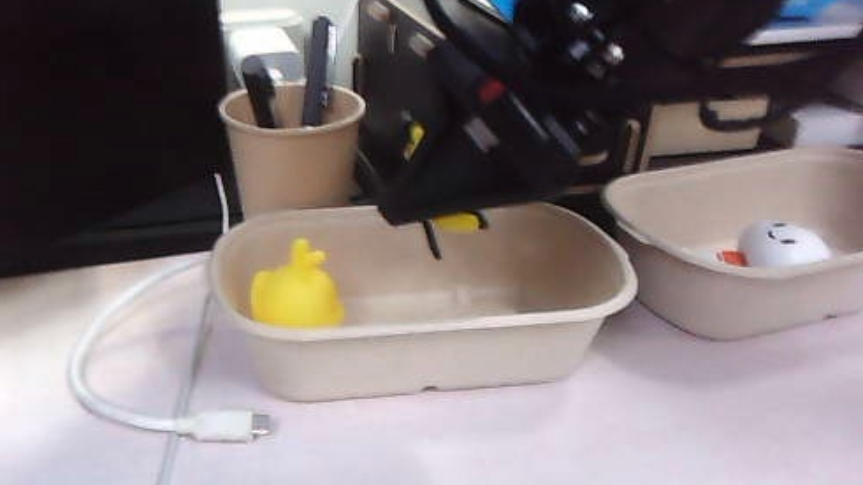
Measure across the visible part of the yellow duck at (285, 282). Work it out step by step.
Real size ~ 3.7 cm
Edges: (252, 282), (333, 282)
Size in pixels = 333 - 252 = 81 px
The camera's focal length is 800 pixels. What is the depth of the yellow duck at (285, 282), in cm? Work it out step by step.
Depth = focal length * real size / size in pixels = 800 * 3.7 / 81 = 36.5 cm
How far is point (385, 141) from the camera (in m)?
0.509
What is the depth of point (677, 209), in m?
0.431
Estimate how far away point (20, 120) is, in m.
0.339
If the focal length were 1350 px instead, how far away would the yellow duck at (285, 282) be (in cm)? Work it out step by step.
Depth = focal length * real size / size in pixels = 1350 * 3.7 / 81 = 61.7 cm
